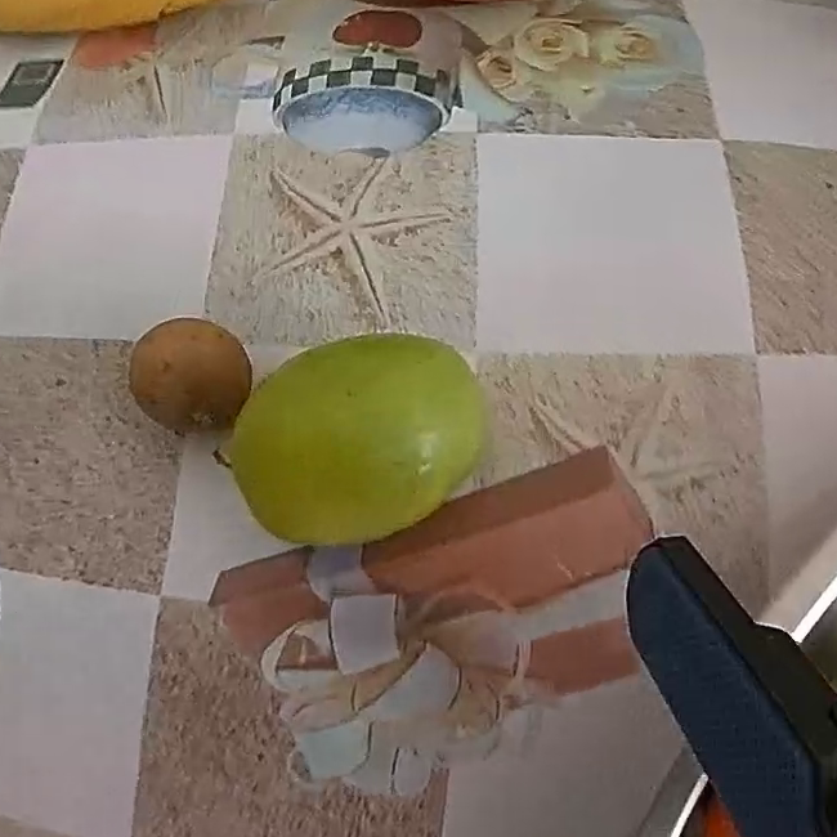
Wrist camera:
left or right: which way does the small brown fruit at 188,374 go to reach the green mango at 358,439?
Options: right | left
Answer:
right
In this gripper camera view, is the green mango at 358,439 too wide to fit between fingers that open to 11 centimetres?
Options: Yes | No
Answer:
No
